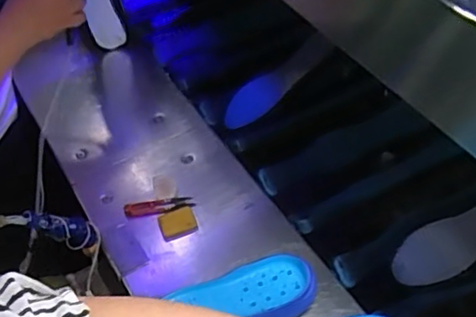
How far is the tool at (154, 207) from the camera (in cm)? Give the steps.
Opposite edges: (123, 213), (193, 202)
Actual size across the line of sight ≈ 10.1 cm
Size in pixels = √((193 − 123)² + (213 − 202)²) = 71 px
Focal length ≈ 590 px
Depth = focal length × actual size ÷ size in pixels = 590 × 10.1 ÷ 71 = 83.9 cm
